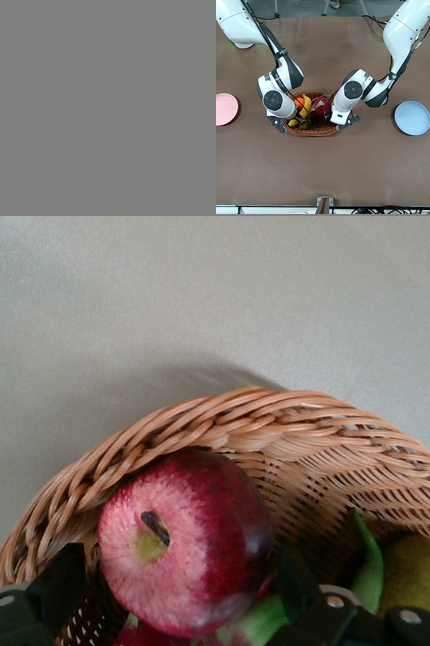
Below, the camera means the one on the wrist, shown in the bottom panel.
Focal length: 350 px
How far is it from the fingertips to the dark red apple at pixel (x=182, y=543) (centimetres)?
4.8
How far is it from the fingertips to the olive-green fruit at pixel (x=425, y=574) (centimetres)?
14.1
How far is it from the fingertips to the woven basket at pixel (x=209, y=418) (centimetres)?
7.5
